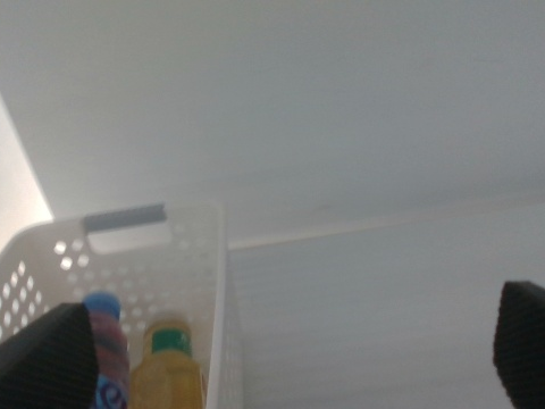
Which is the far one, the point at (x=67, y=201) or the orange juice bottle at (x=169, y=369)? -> point at (x=67, y=201)
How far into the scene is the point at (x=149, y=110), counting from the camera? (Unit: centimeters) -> 57.3
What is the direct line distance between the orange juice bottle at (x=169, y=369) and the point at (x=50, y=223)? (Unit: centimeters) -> 16.3
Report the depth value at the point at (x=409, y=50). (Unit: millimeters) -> 562
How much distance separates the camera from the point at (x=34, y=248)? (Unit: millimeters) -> 441
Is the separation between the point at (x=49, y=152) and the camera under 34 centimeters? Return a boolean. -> false
